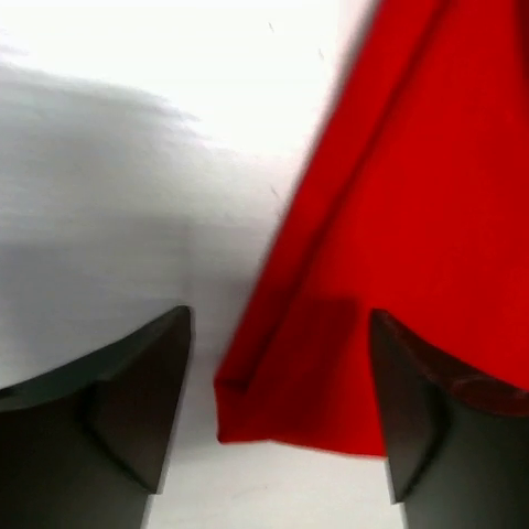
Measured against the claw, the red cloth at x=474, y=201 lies right.
